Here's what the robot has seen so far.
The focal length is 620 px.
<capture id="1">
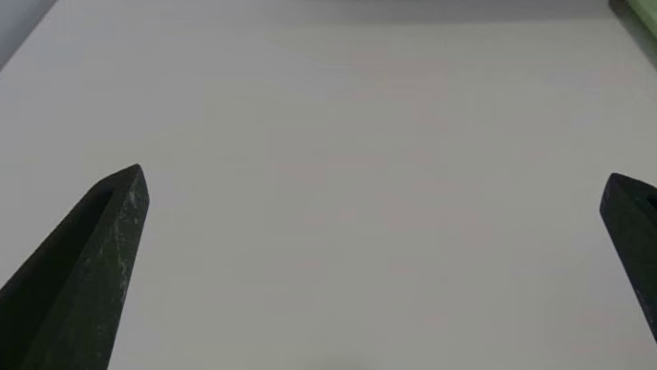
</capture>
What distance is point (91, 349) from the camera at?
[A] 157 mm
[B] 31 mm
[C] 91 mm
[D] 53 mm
[C] 91 mm
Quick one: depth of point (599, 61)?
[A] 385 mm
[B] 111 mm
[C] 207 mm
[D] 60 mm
[A] 385 mm
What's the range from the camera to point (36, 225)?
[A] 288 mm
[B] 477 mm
[A] 288 mm
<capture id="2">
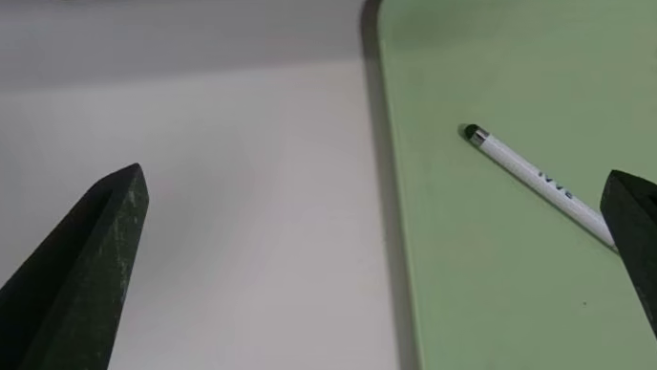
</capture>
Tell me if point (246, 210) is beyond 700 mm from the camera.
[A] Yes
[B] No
[B] No
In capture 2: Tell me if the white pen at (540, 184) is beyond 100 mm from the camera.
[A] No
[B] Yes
[B] Yes
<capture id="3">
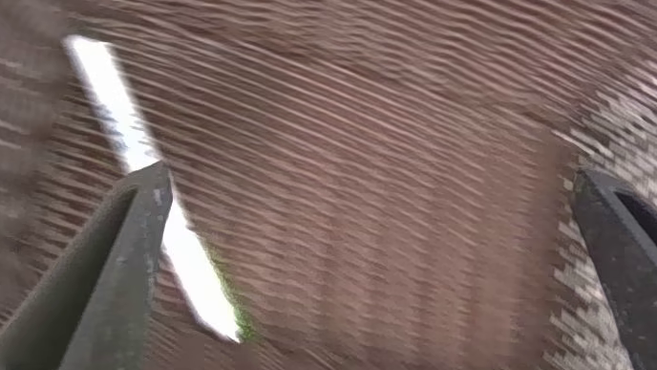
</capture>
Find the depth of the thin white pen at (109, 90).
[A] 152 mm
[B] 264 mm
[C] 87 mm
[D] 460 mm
[B] 264 mm
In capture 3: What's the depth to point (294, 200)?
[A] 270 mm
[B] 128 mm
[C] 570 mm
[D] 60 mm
[A] 270 mm
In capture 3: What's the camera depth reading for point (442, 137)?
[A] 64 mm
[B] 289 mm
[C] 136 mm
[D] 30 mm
[B] 289 mm
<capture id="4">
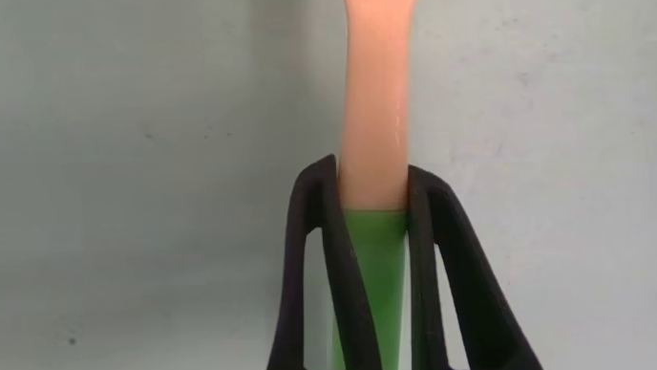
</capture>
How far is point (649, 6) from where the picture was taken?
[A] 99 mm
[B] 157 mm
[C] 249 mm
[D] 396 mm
[B] 157 mm
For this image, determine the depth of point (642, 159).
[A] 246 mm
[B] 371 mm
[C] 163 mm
[C] 163 mm
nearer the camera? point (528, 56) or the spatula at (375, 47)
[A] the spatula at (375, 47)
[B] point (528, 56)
[A] the spatula at (375, 47)
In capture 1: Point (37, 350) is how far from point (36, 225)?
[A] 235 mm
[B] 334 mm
[A] 235 mm
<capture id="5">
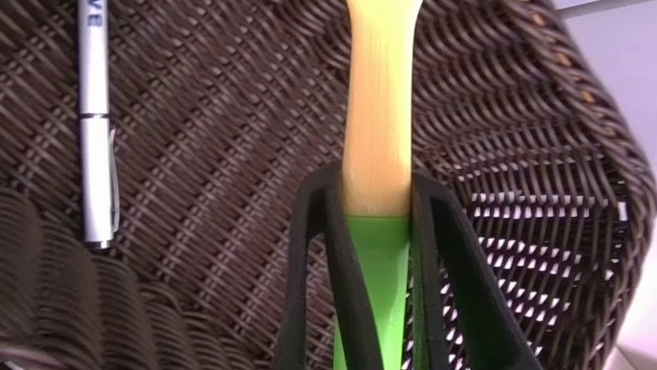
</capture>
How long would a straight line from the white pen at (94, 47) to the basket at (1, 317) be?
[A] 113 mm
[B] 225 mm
[A] 113 mm
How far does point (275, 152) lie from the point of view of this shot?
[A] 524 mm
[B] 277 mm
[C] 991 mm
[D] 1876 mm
[B] 277 mm
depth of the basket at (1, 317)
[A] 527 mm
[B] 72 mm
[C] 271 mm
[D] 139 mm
[D] 139 mm
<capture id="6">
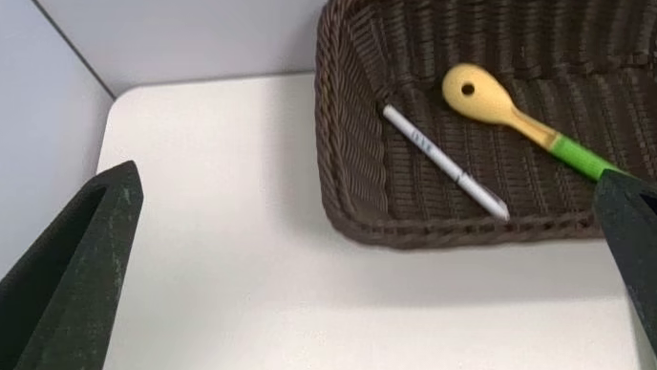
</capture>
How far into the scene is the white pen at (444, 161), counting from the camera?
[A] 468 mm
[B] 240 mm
[A] 468 mm
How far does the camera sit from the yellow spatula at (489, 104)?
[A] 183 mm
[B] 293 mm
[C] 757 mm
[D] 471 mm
[D] 471 mm
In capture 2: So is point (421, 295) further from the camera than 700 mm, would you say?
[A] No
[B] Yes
[A] No
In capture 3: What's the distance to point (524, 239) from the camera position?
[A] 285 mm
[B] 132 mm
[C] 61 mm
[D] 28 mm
[A] 285 mm
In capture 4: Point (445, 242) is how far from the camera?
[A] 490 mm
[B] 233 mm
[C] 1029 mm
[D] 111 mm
[D] 111 mm
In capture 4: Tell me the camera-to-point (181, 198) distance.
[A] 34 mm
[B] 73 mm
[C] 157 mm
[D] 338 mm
[C] 157 mm
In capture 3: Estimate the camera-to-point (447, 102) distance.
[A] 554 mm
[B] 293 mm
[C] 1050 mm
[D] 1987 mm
[B] 293 mm
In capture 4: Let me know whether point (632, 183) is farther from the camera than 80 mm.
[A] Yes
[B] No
[A] Yes
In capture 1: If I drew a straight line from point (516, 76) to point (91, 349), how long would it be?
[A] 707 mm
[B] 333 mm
[B] 333 mm
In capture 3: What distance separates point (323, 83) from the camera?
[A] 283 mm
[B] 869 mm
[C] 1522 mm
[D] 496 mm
[A] 283 mm
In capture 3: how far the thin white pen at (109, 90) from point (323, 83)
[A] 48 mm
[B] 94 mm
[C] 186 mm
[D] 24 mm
[B] 94 mm
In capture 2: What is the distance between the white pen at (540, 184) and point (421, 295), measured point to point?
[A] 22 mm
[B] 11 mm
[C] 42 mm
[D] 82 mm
[D] 82 mm
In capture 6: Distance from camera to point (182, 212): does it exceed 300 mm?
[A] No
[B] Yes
[B] Yes
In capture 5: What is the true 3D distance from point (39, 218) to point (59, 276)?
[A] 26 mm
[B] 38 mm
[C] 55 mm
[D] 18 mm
[B] 38 mm
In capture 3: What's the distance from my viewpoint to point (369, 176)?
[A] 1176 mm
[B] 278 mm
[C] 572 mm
[B] 278 mm
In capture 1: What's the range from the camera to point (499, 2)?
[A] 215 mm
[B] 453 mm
[B] 453 mm
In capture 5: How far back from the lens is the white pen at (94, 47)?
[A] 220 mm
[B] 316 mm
[A] 220 mm
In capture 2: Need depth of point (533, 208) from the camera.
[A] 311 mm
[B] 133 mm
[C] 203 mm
[A] 311 mm
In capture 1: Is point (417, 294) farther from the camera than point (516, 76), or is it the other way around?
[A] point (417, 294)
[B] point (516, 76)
[B] point (516, 76)
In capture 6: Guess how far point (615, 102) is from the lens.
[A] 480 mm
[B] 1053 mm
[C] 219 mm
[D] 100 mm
[A] 480 mm
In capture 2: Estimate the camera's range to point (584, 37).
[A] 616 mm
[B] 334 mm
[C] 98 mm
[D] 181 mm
[B] 334 mm
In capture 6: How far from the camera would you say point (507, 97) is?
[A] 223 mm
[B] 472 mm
[B] 472 mm
